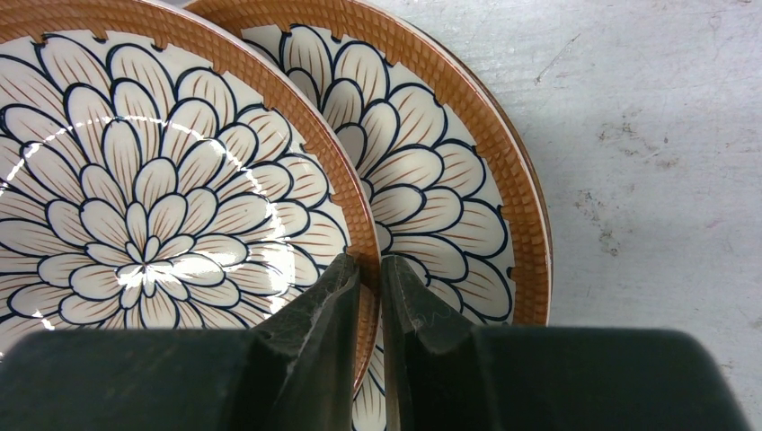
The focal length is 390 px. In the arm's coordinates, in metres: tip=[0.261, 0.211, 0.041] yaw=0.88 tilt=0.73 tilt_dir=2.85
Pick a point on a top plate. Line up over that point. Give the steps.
Top plate: pixel (154, 206)
Going straight down, the gripper lands at: (370, 262)
Error right in the image: about -0.094 m
Error up in the image: about 0.017 m
Image right, in the arm's axes = (cos(yaw), sin(yaw)) = (cos(0.88), sin(0.88)) = (0.637, 0.771)
Image up, in the arm's axes = (-sin(yaw), cos(yaw)) = (-0.771, 0.637)
Move = error right * image right + error up * image up = -0.094 * (0.637, 0.771) + 0.017 * (-0.771, 0.637) = (-0.073, -0.062) m
Target = tip + move = (0.261, 0.211) + (-0.073, -0.062) = (0.188, 0.149) m
Length of the move = sqrt((-0.073)^2 + (-0.062)^2) = 0.096 m
Lined up before moving (within 0.02 m)? 0.096 >= 0.02, so no
